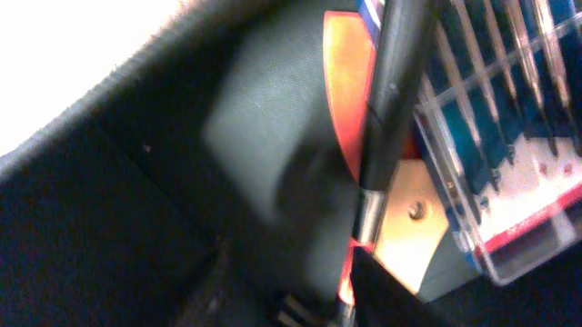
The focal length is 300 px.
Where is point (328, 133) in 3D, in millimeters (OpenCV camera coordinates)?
(18, -12, 129)

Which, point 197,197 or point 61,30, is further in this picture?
point 197,197

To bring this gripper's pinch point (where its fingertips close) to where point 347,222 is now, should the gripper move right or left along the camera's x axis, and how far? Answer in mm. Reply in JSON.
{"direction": "right", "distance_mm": 30}

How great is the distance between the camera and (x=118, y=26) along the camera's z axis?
102 mm

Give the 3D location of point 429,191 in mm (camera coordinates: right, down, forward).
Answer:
(61, 13, 128)

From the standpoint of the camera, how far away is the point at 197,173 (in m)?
0.128

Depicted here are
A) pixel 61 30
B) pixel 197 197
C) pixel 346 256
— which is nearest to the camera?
pixel 61 30

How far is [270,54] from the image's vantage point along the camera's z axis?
0.113 m

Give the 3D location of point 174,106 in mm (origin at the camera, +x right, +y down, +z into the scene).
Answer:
(-45, -22, 115)

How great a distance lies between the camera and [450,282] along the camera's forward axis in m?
0.177

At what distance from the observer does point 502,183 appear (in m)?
0.126

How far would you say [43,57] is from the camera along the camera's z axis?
0.102 meters

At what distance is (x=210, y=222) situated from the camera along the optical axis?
0.453 ft

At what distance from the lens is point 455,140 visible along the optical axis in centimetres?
11.7

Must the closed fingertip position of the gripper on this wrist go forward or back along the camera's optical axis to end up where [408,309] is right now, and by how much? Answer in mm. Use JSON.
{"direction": "back", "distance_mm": 34}

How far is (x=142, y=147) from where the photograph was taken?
0.120 m

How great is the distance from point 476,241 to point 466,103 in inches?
2.50

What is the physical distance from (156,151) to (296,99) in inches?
2.40

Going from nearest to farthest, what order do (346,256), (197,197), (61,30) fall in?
(61,30), (197,197), (346,256)

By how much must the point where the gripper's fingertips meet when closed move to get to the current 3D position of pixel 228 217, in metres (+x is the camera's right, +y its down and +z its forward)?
(-0.028, -0.009, 0.044)

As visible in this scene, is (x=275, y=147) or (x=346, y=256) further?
(x=346, y=256)

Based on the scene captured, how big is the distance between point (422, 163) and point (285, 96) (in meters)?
0.064

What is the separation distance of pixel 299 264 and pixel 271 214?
36mm

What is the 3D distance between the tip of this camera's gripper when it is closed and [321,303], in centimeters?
9.1

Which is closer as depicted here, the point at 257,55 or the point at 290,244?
the point at 257,55

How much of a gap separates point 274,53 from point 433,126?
0.068m
